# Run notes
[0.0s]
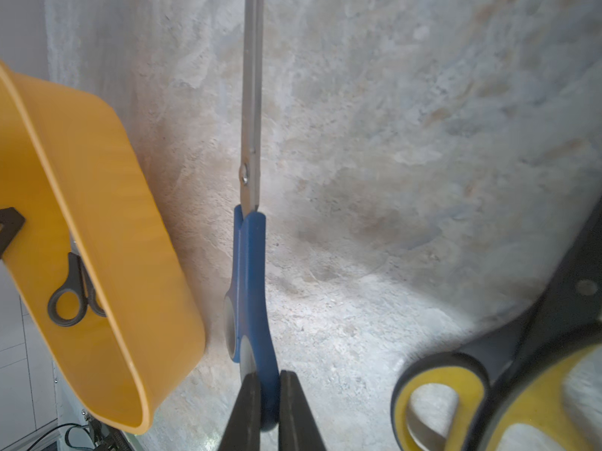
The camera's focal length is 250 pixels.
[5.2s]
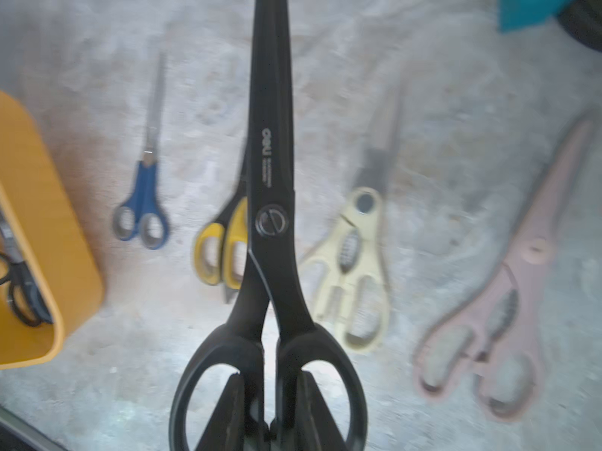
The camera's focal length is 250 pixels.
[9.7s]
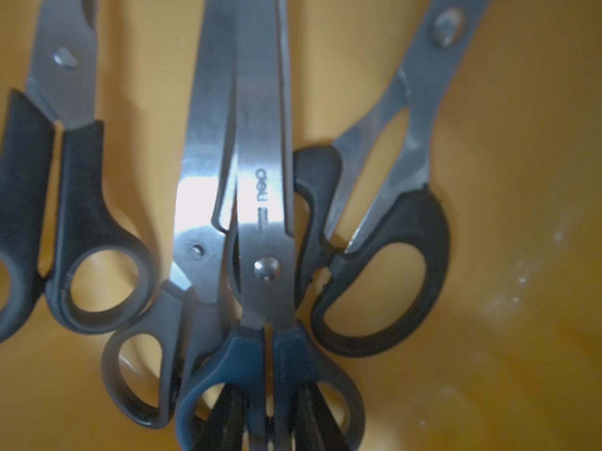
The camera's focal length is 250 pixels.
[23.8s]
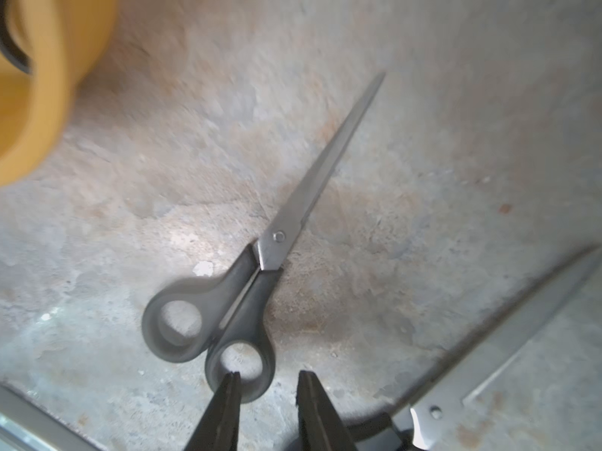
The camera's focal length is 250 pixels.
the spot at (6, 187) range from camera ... 106 mm
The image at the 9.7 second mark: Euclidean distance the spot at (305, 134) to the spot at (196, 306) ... 70 mm
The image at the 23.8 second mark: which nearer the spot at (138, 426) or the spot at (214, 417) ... the spot at (214, 417)
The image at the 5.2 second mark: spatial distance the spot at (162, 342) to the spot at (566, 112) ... 375 mm
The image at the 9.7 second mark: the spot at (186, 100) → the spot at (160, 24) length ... 20 mm
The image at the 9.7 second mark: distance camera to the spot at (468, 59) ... 75 mm
